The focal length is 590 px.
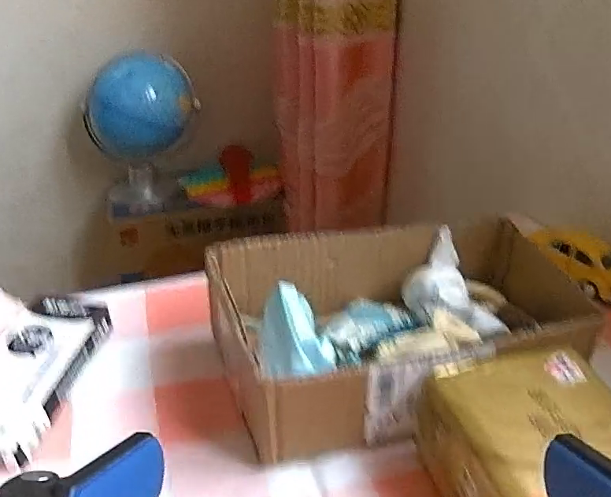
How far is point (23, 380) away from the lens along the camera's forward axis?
0.347 metres

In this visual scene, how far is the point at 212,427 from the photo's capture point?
34.3cm

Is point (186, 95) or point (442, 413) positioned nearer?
point (442, 413)

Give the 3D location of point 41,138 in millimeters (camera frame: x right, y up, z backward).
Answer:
(-563, 242, -1148)

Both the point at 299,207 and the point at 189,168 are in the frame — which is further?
the point at 189,168

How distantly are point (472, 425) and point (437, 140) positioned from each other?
61.2cm

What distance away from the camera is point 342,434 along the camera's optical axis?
310 millimetres

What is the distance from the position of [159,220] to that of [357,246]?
0.714m

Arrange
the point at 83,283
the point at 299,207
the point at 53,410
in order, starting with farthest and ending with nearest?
the point at 83,283, the point at 299,207, the point at 53,410

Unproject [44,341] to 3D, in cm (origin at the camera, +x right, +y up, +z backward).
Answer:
(-18.6, -6.2, -38.3)

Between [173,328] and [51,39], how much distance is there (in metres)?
0.908

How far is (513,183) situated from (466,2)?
24.7 cm

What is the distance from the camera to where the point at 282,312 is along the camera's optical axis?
34.5 cm

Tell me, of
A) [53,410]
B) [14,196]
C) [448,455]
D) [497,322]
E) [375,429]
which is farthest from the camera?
[14,196]

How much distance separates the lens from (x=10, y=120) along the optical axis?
3.641ft

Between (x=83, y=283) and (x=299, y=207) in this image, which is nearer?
(x=299, y=207)

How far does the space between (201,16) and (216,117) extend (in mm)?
225

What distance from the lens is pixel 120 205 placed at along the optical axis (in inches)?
43.06

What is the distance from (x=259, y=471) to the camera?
0.312 meters

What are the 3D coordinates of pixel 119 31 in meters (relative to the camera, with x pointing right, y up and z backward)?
(-0.386, 0.450, -1.109)

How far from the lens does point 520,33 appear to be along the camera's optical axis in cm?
59.6

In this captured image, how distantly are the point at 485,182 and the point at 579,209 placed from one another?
0.568ft

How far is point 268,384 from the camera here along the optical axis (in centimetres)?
27.7
